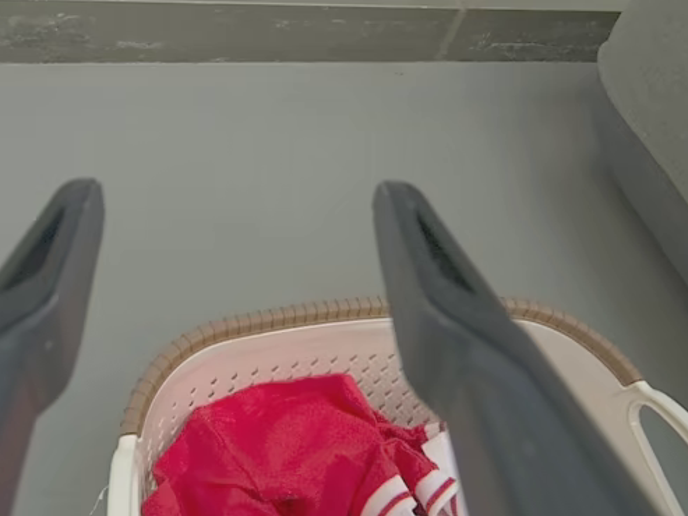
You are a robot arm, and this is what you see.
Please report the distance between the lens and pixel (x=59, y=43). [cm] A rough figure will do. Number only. 60
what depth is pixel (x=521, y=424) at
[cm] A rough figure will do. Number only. 8
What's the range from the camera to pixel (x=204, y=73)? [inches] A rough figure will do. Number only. 26
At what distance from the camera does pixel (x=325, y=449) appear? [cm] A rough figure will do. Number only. 40
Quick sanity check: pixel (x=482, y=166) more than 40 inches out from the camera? no
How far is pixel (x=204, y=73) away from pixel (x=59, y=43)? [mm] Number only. 146
